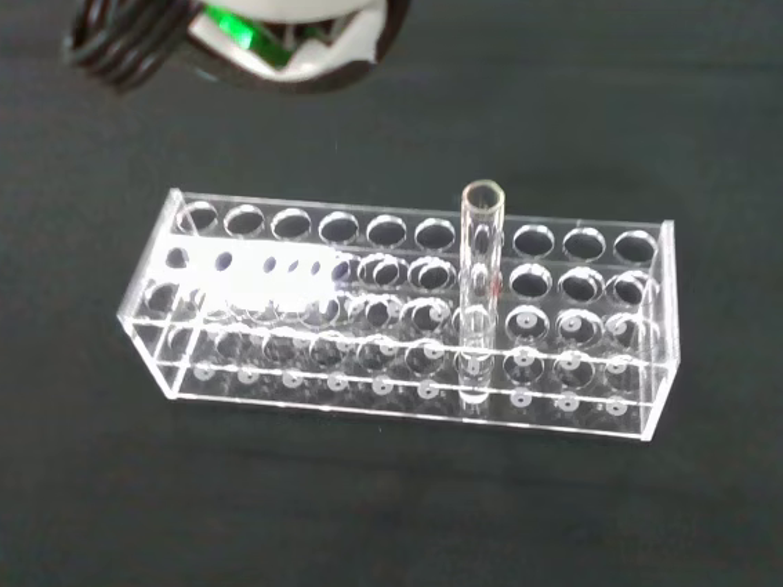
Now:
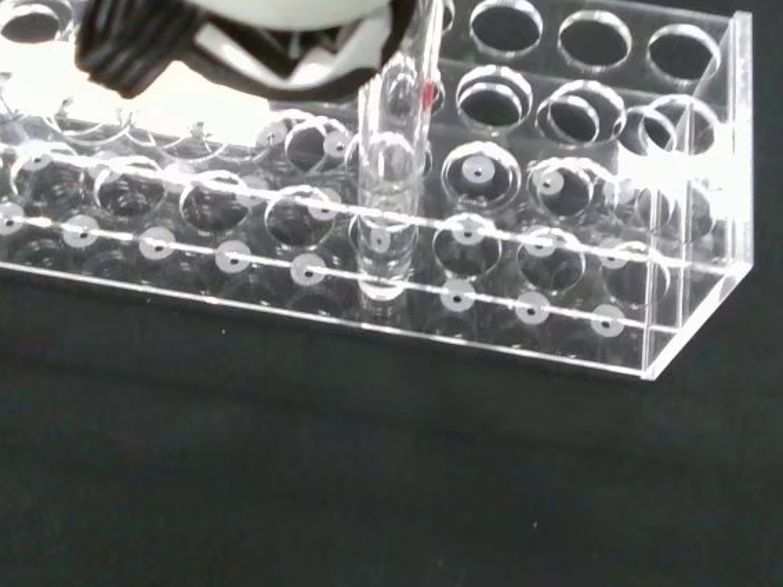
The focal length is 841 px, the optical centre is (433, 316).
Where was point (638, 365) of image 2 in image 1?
[638, 431]
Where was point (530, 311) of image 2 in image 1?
[567, 403]
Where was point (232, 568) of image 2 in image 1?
[400, 567]
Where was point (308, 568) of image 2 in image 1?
[445, 565]
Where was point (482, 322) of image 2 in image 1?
[538, 412]
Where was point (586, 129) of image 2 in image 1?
[587, 292]
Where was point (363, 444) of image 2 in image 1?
[471, 491]
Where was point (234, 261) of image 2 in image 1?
[382, 387]
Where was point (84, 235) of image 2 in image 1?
[295, 379]
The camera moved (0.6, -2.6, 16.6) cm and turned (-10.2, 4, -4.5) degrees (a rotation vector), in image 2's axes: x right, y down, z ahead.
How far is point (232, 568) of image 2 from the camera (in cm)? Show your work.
Match in image 1: (400, 567)
Lens distortion: small
Corrected for the turn = (400, 567) rotated by (10.2, -4, 4.5) degrees = (330, 406)
Disparity in y = 406 − 568 = -162 px
Pixels from centre = 406 − 316 = 90 px
Depth = (focal length × move down − pixels from centre × move ahead) / disparity = (841 × (-2.6) − 90 × 16.6) / (-162) = (-2186.6 − 1494) / (-162) = -3680.6 / (-162) = 22.7 cm
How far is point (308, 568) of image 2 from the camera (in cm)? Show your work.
Match in image 1: (445, 565)
Lens distortion: small
Corrected for the turn = (445, 565) rotated by (10.2, -4, 4.5) degrees = (374, 407)
Disparity in y = 407 − 568 = -161 px
Pixels from centre = 407 − 316 = 91 px
Depth = (focal length × move down − pixels from centre × move ahead) / disparity = (841 × (-2.6) − 91 × 16.6) / (-161) = (-2186.6 − 1510.6) / (-161) = -3697.2 / (-161) = 23.0 cm
